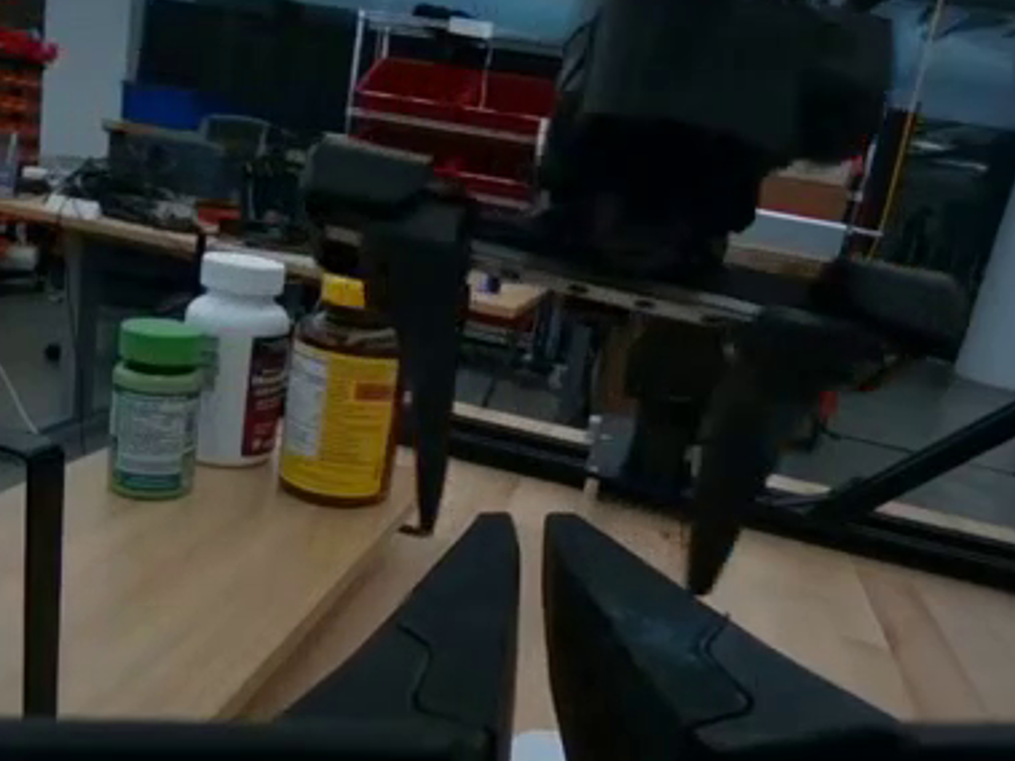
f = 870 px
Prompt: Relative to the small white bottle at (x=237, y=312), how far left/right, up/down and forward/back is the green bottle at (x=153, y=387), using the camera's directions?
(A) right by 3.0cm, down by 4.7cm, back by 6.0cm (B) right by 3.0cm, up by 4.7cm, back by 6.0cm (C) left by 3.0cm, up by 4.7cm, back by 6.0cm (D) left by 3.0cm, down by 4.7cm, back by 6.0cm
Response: D

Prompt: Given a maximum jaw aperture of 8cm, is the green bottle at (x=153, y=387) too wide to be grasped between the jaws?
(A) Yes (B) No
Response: B

